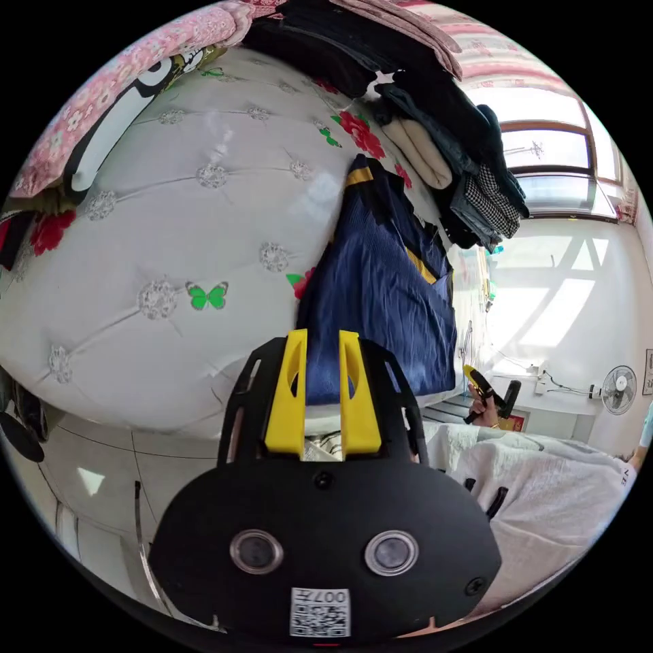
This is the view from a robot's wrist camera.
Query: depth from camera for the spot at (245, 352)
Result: 17.8 cm
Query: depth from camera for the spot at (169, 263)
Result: 12.9 cm
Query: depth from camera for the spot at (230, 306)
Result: 16.9 cm
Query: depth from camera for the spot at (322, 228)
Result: 23.7 cm
